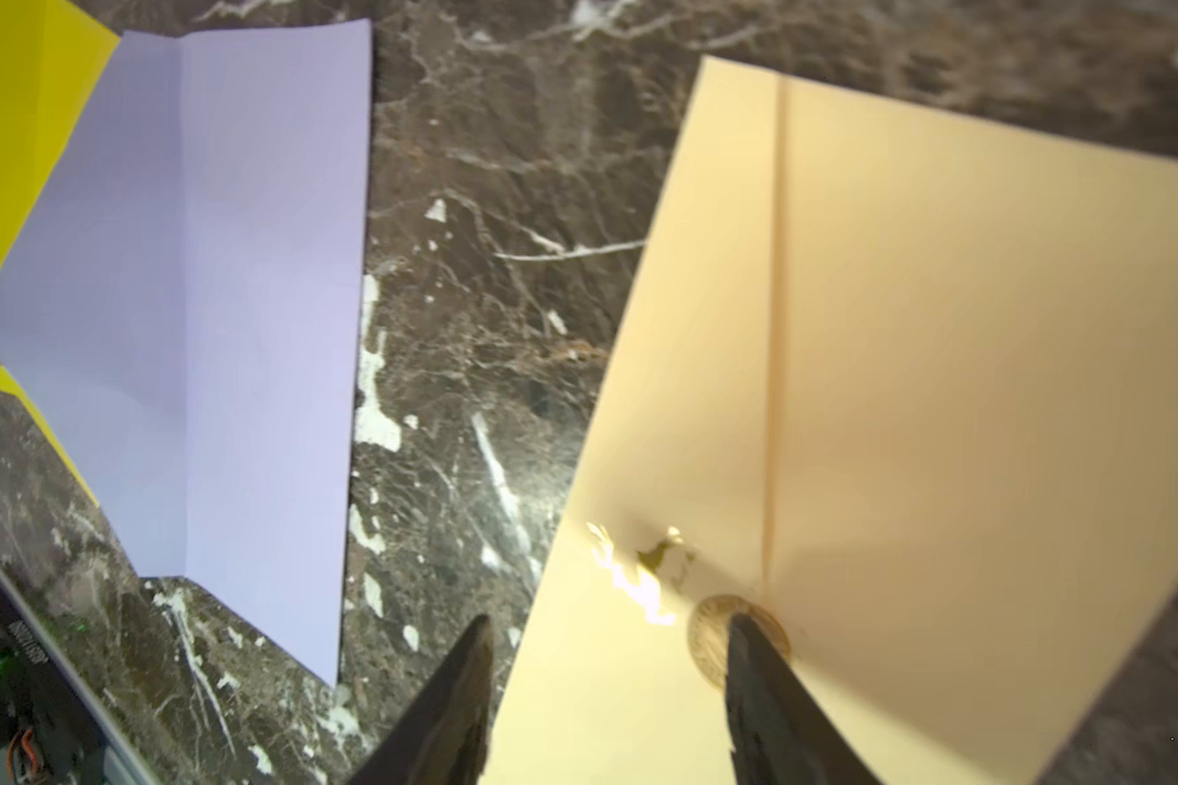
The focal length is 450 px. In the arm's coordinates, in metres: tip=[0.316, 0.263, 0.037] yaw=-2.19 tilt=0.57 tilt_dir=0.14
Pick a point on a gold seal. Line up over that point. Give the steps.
Gold seal: at (708, 636)
Going straight down, the gripper lands at: (644, 591)
Gap right in the image ≈ 0.017 m
Gap up in the image ≈ -0.008 m
Image right, in the arm's axes = (cos(yaw), sin(yaw)) = (cos(-2.19), sin(-2.19)) = (-0.580, -0.814)
Image up, in the arm's axes = (-sin(yaw), cos(yaw)) = (0.814, -0.580)
Move = gap right × image right + gap up × image up = 0.017 × (-0.580, -0.814) + (-0.008) × (0.814, -0.580) = (-0.016, -0.009) m
New position = tip + move = (0.316, 0.263) + (-0.016, -0.009) = (0.300, 0.254) m
Distance to move = √((-0.016)² + (-0.009)²) = 0.018 m
Already lined up (within 0.02 m)? 0.018 < 0.02, so yes
